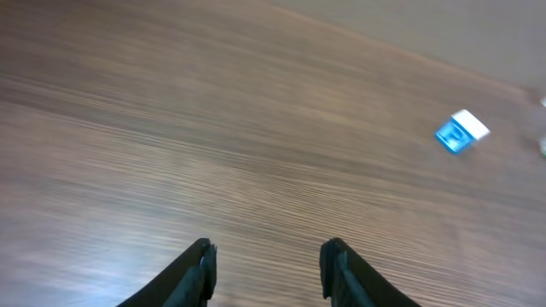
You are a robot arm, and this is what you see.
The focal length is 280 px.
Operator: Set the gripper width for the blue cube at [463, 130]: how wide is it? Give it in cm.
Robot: My estimate is 4.1 centimetres.
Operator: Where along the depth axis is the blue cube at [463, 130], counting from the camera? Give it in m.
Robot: It's about 0.278 metres away.
